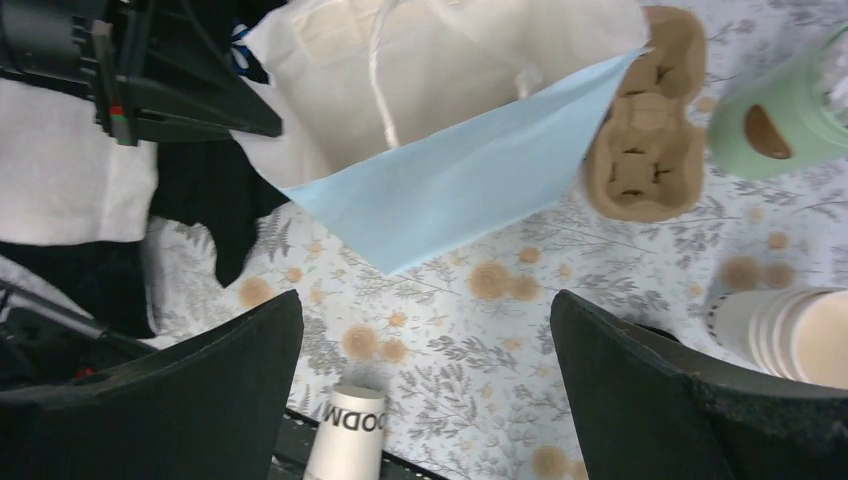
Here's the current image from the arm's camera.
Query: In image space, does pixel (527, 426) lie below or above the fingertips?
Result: In the picture, pixel (527, 426) is below the fingertips.
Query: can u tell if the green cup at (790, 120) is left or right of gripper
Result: Right, judging by the image.
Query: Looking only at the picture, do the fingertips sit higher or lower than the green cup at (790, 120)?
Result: In the picture, the fingertips appear lower than the green cup at (790, 120).
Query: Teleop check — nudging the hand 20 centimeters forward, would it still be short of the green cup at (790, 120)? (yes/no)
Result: Yes.
